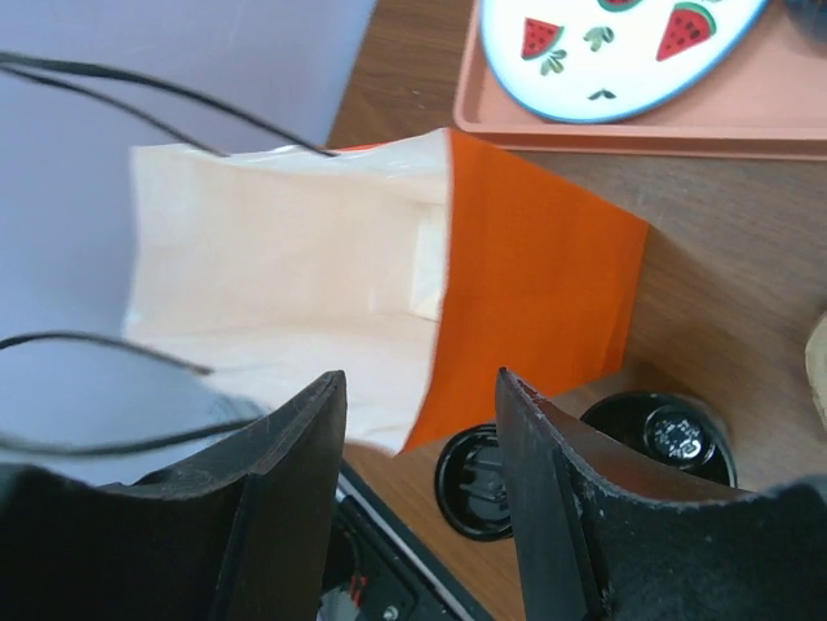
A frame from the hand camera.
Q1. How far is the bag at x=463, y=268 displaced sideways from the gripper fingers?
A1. right by 16 mm

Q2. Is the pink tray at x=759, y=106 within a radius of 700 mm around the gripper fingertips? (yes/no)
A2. yes

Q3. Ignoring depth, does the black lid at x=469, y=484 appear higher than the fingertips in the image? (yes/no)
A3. no

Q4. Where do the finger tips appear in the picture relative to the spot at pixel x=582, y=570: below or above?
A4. above

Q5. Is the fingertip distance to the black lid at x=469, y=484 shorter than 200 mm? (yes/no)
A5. no

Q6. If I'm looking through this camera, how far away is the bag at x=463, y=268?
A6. 186 mm

